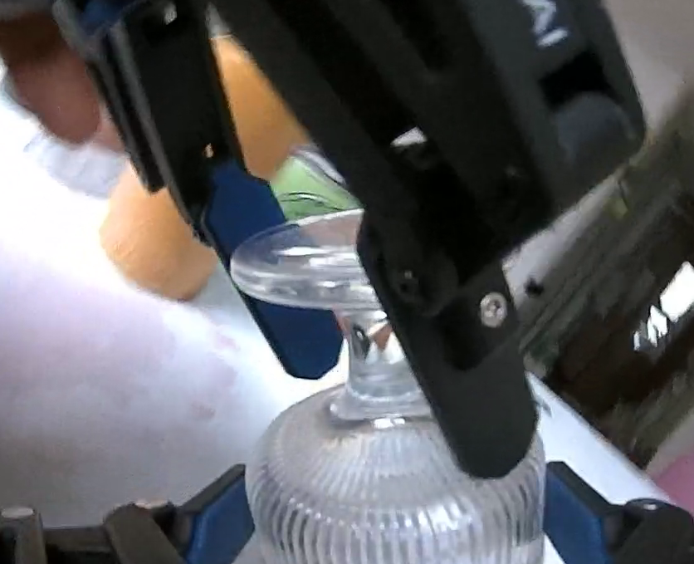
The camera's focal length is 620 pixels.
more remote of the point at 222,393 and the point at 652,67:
The point at 652,67.
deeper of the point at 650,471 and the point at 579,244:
The point at 579,244.
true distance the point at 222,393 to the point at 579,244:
3125 mm.
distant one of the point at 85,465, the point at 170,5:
The point at 85,465.
